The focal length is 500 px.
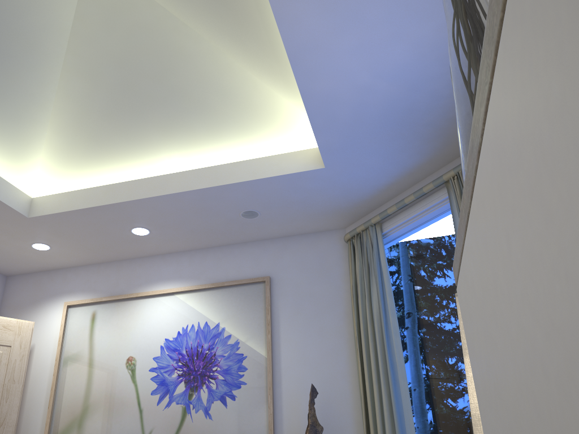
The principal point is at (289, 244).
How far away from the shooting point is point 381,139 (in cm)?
267

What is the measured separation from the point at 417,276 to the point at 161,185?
5.51 ft

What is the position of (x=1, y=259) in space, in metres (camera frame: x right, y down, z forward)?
(-2.24, 0.12, 3.90)

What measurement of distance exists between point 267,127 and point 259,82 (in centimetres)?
27

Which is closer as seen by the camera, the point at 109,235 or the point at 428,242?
the point at 428,242

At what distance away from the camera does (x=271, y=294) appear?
357 centimetres

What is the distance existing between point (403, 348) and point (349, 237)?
846 mm

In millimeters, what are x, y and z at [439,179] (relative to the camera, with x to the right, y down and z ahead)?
(849, -365, 2832)

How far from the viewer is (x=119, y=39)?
2.83 metres

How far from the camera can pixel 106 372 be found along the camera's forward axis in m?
3.63

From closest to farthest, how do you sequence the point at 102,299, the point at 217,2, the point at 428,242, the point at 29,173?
the point at 217,2
the point at 428,242
the point at 29,173
the point at 102,299

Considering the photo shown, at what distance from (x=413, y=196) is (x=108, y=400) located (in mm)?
2514

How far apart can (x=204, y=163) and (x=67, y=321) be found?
1.76 m

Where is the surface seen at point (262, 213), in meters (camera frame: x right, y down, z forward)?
(-0.18, -0.21, 3.37)

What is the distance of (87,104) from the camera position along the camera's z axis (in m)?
3.07

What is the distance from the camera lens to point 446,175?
2791 millimetres

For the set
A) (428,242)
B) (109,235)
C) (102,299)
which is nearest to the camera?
(428,242)

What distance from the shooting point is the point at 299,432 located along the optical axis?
315 cm

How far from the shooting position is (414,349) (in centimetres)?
296

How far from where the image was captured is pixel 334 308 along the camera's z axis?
3417 mm

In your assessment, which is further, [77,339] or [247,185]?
[77,339]

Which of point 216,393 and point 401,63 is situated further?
point 216,393

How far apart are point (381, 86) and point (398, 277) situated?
4.32 ft
